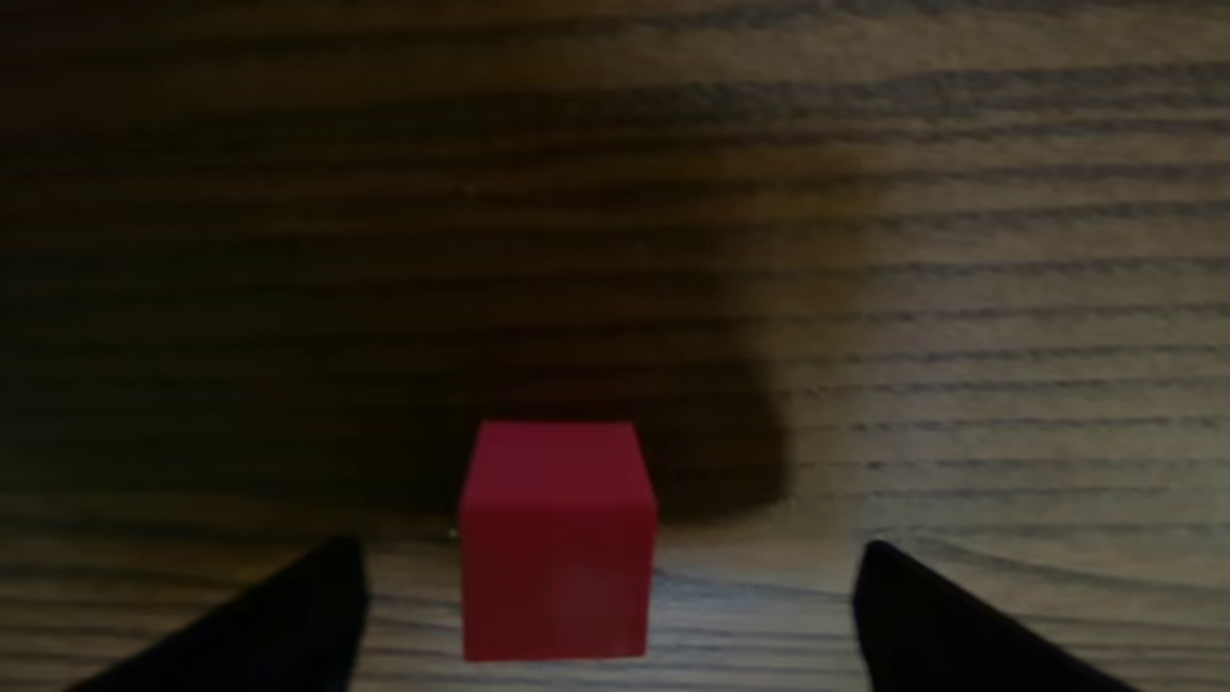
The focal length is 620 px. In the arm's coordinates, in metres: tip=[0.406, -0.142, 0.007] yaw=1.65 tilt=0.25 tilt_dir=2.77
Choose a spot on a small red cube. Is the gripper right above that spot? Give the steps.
Small red cube: at (560, 544)
Spot straight below the gripper: (604, 577)
Gap right in the picture ≈ -0.007 m
Gap up in the picture ≈ 0.015 m
Picture right, in the arm's axes = (cos(yaw), sin(yaw)) = (cos(1.65), sin(1.65)) = (-0.079, 0.997)
Picture up, in the arm's axes = (-sin(yaw), cos(yaw)) = (-0.997, -0.079)
Move = gap right · picture right + gap up · picture up = -0.007 · (-0.079, 0.997) + 0.015 · (-0.997, -0.079) = (-0.014, -0.008) m
Goal = tip + move = (0.406, -0.142) + (-0.014, -0.008) = (0.392, -0.150) m
Length of the move = √((-0.014)² + (-0.008)²) = 0.016 m
Lined up (within 0.02 m)? 0.016 < 0.02, so yes
